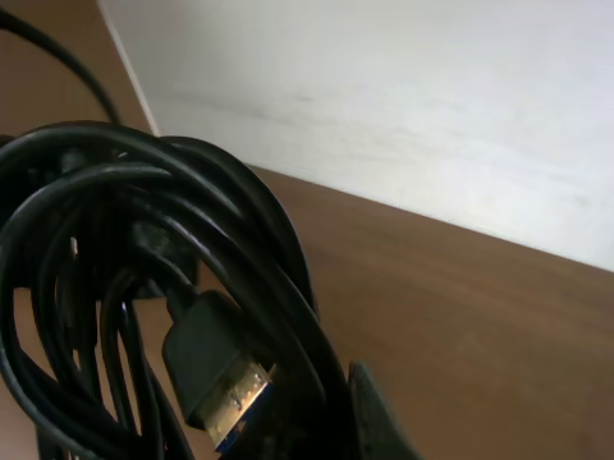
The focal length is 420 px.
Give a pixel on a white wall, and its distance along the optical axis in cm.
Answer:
(502, 115), 52.2 cm

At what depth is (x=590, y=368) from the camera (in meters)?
0.444

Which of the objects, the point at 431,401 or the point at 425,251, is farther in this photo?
the point at 425,251

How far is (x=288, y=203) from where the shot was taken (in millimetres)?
779

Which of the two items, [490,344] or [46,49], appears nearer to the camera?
[490,344]

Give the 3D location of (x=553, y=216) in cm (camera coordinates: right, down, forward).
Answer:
(34.1, -1.9, 55.3)

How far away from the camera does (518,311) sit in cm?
51.8

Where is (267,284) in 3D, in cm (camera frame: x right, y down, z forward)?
(-0.8, 1.2, 9.1)

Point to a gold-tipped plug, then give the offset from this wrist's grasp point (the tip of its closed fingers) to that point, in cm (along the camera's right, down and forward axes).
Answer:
(225, 391), offset (-2.4, 0.3, 0.3)

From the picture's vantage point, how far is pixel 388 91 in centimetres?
60.7

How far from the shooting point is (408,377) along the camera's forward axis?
0.471 metres

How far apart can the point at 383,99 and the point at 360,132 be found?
76mm

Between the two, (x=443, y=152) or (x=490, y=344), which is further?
(x=443, y=152)

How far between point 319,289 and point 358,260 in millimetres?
82

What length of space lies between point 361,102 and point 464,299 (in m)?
0.335

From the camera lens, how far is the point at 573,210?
0.531m

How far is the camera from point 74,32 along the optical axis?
34.52 inches

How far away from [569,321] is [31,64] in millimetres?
1025

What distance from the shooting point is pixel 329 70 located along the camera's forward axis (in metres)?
0.653
